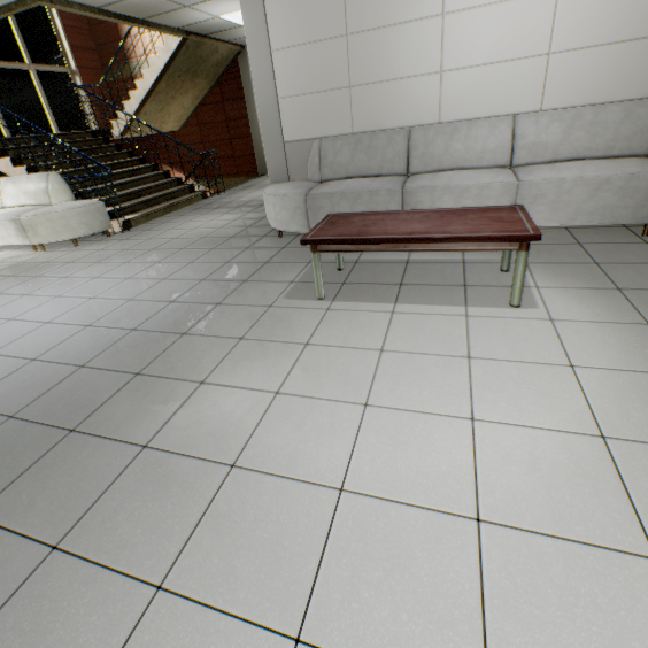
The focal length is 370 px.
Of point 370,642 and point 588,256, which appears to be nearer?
point 370,642

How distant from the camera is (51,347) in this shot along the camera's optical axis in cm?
280

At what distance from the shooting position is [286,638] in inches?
43.4

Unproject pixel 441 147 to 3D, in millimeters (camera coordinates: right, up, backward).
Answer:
(1296, 1964, -4064)

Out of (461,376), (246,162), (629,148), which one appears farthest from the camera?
(246,162)

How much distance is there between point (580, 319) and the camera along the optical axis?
2391 millimetres

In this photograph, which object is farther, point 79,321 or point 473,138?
point 473,138

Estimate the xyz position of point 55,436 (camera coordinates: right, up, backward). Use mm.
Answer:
(-1440, -597, -1932)

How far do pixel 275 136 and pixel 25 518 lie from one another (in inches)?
182

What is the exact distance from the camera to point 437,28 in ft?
12.3

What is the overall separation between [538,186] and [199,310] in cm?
328

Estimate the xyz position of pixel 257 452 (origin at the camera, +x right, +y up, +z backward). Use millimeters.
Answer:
(-310, -588, -1711)

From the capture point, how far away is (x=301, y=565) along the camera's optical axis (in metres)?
1.27

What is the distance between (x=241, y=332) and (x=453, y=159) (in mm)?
3090

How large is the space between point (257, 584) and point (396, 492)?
0.59 metres

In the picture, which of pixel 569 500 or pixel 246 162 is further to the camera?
pixel 246 162

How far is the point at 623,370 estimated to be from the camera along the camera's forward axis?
1.95 m

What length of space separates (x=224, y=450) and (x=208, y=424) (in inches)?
8.7

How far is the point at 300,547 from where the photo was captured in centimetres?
132

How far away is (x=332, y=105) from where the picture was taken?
4.36 meters

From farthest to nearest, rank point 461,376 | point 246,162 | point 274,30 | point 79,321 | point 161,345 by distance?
point 246,162
point 274,30
point 79,321
point 161,345
point 461,376

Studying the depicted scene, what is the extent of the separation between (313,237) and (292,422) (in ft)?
4.88

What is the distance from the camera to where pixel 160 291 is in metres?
3.60
